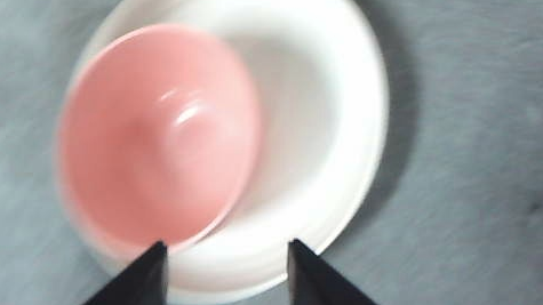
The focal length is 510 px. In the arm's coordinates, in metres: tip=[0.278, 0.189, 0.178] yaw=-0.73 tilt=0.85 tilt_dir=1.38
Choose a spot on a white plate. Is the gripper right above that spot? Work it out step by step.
White plate: at (303, 38)
Where the gripper would land: (381, 285)
Error right in the picture ~ -0.027 m
Error up in the picture ~ 0.133 m
Picture right, in the arm's axes = (cos(yaw), sin(yaw)) = (cos(-0.73), sin(-0.73)) = (0.745, -0.667)
Picture up, in the arm's axes = (-sin(yaw), cos(yaw)) = (0.667, 0.745)
Move = error right * picture right + error up * picture up = -0.027 * (0.745, -0.667) + 0.133 * (0.667, 0.745) = (0.069, 0.117) m
Target = tip + move = (0.278, 0.189) + (0.069, 0.117) = (0.347, 0.306) m
Length of the move = sqrt(0.069**2 + 0.117**2) = 0.136 m
Lined up (within 0.02 m)? 0.136 >= 0.02, so no
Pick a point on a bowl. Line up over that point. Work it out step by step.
Bowl: at (161, 121)
Where the gripper would land: (381, 285)
Error right in the picture ~ -0.118 m
Error up in the picture ~ 0.096 m
Picture right, in the arm's axes = (cos(yaw), sin(yaw)) = (cos(-0.73), sin(-0.73)) = (0.745, -0.667)
Picture up, in the arm's axes = (-sin(yaw), cos(yaw)) = (0.667, 0.745)
Move = error right * picture right + error up * picture up = -0.118 * (0.745, -0.667) + 0.096 * (0.667, 0.745) = (-0.024, 0.150) m
Target = tip + move = (0.278, 0.189) + (-0.024, 0.150) = (0.254, 0.339) m
Length of the move = sqrt((-0.024)**2 + 0.150**2) = 0.152 m
Lined up before the move (within 0.02 m)? 0.152 >= 0.02, so no
